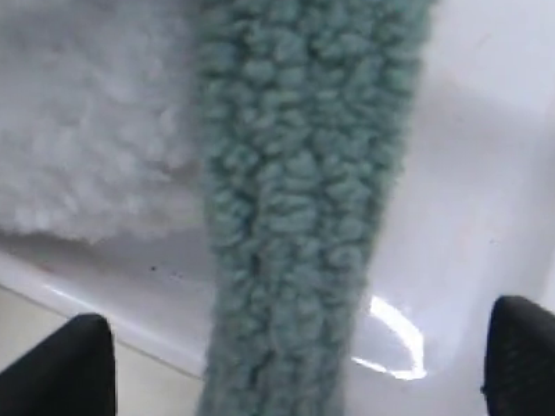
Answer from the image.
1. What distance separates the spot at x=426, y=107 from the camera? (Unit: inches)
about 7.6 in
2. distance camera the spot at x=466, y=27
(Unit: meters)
about 0.200 m
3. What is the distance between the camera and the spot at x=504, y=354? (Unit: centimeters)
about 11.0 cm
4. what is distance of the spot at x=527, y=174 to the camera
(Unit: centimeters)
about 18.5 cm
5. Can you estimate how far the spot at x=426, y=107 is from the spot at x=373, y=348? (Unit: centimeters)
about 6.9 cm
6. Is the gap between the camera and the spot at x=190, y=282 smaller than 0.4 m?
yes
